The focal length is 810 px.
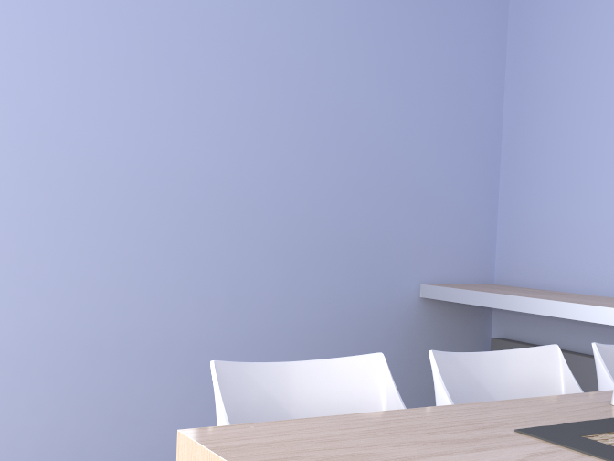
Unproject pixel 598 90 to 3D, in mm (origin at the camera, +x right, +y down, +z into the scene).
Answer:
(1253, -601, 3540)

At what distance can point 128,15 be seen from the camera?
3060mm

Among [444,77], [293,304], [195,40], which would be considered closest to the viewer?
[195,40]

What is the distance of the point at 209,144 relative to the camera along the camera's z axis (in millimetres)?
3238

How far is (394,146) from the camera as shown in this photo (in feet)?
12.1

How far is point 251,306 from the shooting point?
3348 millimetres

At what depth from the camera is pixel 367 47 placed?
361 centimetres

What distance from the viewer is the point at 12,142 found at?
2.85m

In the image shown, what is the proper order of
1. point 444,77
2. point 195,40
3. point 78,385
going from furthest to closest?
point 444,77 > point 195,40 > point 78,385

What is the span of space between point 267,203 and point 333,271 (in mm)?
438

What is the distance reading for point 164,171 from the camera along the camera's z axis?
3145mm

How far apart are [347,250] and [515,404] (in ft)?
6.28

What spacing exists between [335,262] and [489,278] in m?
0.90

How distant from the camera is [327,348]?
11.6ft

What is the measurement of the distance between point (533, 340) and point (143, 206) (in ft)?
6.29

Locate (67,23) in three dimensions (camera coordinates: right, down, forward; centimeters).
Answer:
(-87, -75, 295)

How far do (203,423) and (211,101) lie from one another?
130cm

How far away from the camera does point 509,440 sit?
4.60 ft

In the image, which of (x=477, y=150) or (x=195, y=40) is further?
(x=477, y=150)

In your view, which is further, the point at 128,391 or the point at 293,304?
the point at 293,304

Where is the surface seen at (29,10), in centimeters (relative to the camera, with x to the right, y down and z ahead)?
(-98, -77, 288)

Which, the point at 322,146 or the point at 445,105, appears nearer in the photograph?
the point at 322,146

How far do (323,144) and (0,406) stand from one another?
1.67 metres
